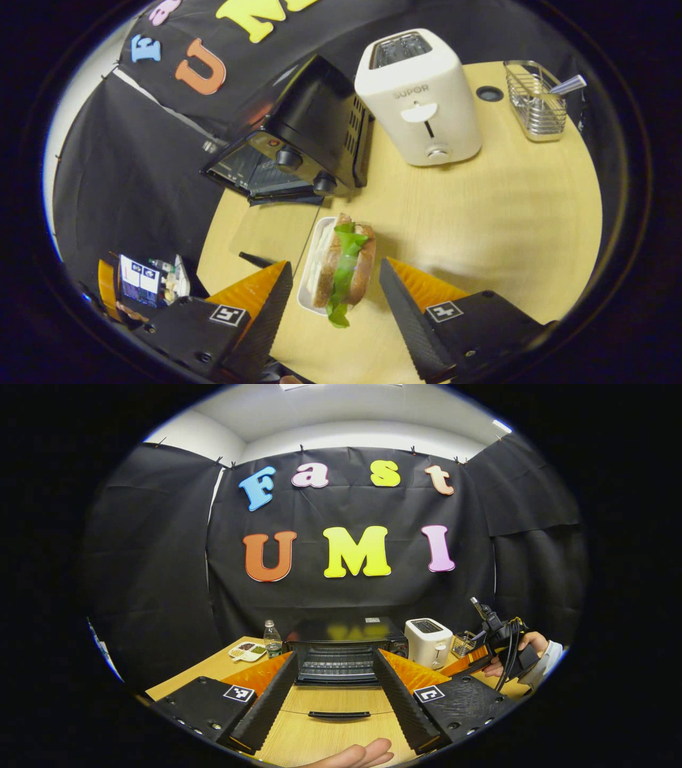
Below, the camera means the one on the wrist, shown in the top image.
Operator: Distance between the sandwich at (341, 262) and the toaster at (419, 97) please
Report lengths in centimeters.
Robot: 18.7
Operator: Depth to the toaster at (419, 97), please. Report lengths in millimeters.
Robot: 166
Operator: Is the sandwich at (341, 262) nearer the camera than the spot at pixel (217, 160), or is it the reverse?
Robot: sandwich at (341, 262)
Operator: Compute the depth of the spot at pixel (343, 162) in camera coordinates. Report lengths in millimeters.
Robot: 280
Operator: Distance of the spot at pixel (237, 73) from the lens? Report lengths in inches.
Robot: 21.4
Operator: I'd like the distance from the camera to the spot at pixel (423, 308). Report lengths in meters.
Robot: 0.076
